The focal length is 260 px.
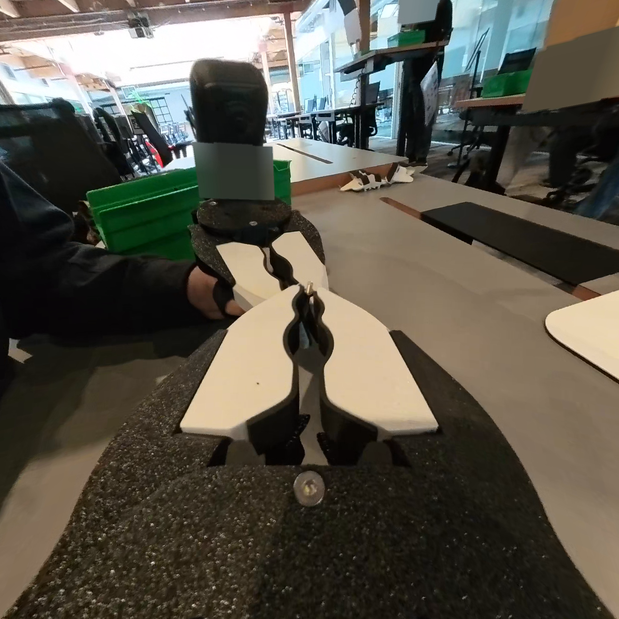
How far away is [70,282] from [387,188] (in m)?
0.59

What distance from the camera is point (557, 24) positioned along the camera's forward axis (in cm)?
123.1

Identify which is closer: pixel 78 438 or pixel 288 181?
pixel 78 438

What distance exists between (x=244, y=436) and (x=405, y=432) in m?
0.04

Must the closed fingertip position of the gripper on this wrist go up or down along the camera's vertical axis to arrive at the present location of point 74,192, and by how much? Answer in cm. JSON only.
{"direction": "up", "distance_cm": 48.3}

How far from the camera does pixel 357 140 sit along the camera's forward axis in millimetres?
3785

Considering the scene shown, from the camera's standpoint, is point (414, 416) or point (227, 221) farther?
point (227, 221)

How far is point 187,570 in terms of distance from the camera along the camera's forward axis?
0.128ft

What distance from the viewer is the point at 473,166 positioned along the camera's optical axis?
85.87 inches

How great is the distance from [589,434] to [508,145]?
2.64 metres

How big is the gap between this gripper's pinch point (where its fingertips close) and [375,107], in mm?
4574

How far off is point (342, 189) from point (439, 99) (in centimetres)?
557.3

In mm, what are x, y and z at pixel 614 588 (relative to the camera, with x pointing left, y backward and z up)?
(-124, -105, -113)

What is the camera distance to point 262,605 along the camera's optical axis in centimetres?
3.6

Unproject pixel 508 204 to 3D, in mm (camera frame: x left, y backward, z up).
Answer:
(-334, -435, 176)

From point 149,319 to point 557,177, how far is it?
8.345 ft

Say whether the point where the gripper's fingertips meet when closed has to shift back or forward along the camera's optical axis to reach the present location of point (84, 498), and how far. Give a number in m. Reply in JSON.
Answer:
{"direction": "back", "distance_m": 0.092}

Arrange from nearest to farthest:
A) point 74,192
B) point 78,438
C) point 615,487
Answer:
point 615,487 < point 78,438 < point 74,192

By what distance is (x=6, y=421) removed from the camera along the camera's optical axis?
0.21m

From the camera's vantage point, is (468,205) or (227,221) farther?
(468,205)

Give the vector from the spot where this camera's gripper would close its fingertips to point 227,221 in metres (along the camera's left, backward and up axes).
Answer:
(0.060, -0.047, 0.054)

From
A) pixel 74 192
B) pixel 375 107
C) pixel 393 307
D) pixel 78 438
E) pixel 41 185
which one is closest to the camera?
pixel 78 438

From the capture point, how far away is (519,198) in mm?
2184

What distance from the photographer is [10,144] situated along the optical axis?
3.122 feet

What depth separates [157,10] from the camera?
189.84 inches

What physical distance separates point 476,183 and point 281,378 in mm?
2761

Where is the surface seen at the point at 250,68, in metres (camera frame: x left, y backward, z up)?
(0.034, -0.151, 0.140)
